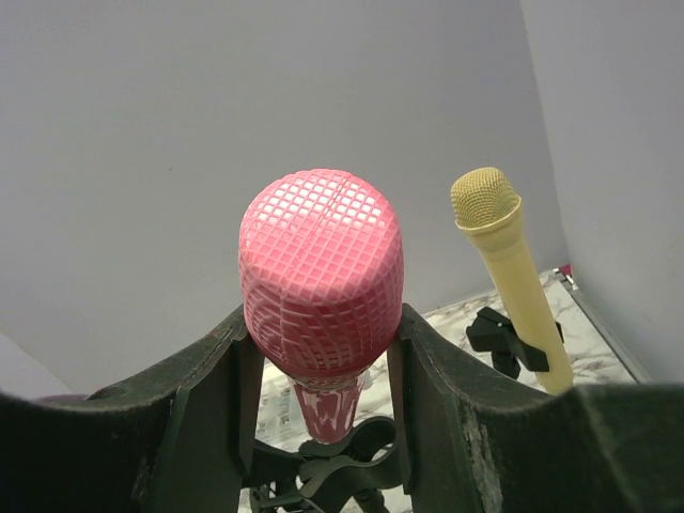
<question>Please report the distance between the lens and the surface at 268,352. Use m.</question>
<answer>Roughly 0.106 m.</answer>
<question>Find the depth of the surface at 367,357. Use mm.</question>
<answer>Roughly 105 mm.</answer>
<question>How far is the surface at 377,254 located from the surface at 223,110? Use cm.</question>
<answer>Roughly 67.9 cm.</answer>
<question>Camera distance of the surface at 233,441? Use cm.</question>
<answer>Roughly 10.0 cm.</answer>
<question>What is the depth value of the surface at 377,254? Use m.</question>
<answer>Roughly 0.091 m.</answer>
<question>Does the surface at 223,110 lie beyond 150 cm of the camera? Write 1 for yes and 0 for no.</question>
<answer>0</answer>
